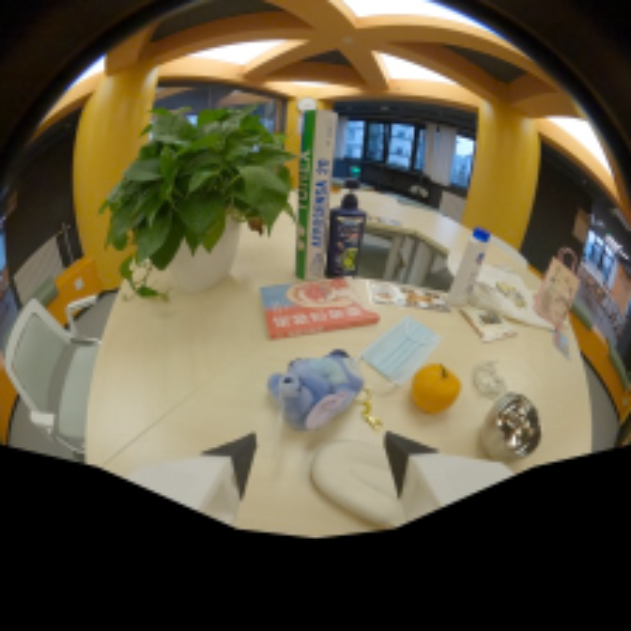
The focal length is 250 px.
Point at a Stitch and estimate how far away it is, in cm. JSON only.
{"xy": [316, 387], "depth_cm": 27.2}
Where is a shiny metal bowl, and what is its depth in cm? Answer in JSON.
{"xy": [511, 423], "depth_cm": 21.6}
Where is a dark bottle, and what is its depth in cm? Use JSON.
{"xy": [345, 235], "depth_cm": 49.6}
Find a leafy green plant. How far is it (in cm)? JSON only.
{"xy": [198, 181], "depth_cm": 25.3}
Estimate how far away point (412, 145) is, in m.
3.979
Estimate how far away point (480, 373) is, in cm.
37.5
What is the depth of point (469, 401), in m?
0.328
